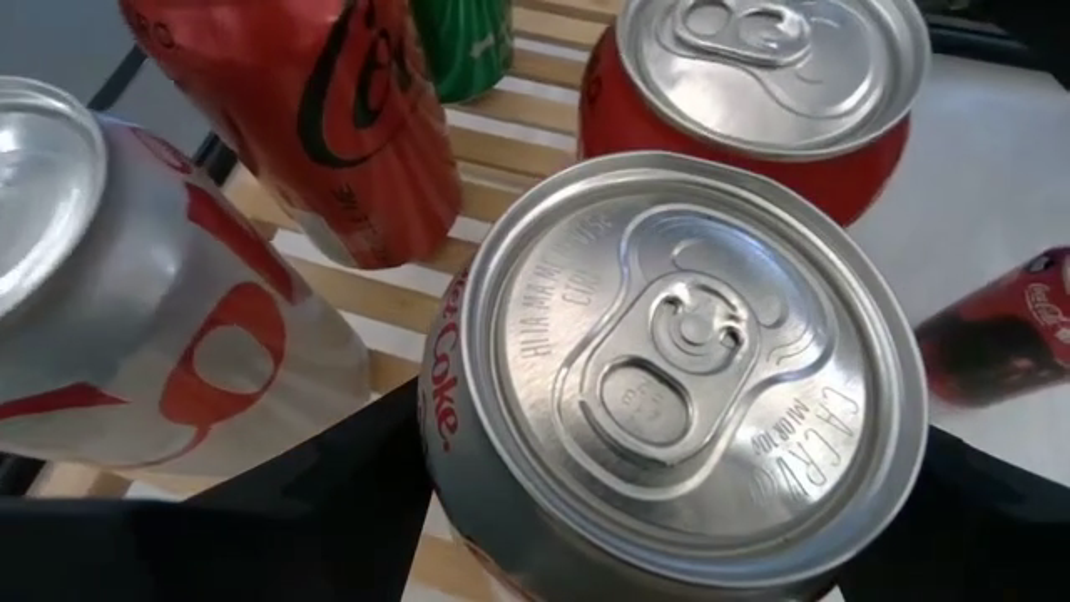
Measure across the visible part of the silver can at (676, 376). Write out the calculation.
Real size ≈ 6.9 cm
Edge pixels: (420, 376), (922, 376)
Size in the image = 922 - 420 = 502 px
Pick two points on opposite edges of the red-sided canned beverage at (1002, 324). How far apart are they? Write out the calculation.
Real size ≈ 6.1 cm
Edge pixels: (990, 285), (1022, 391)
Size in the image = √((1022 - 990)² + (391 - 285)²) = 111 px
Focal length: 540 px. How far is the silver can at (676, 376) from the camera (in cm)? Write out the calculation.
Distance = focal length · real size / size in the image = 540 · 6.9 / 502 = 7.4 cm
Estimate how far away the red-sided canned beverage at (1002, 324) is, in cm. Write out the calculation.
Distance = focal length · real size / size in the image = 540 · 6.1 / 111 = 29.7 cm
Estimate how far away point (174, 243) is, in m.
0.093
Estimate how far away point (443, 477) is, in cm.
7.7
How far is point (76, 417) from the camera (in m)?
0.091
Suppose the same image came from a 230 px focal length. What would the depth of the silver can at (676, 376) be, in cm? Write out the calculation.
Distance = focal length · real size / size in the image = 230 · 6.9 / 502 = 3.2 cm
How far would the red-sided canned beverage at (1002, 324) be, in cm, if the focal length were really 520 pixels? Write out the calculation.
Distance = focal length · real size / size in the image = 520 · 6.1 / 111 = 28.6 cm
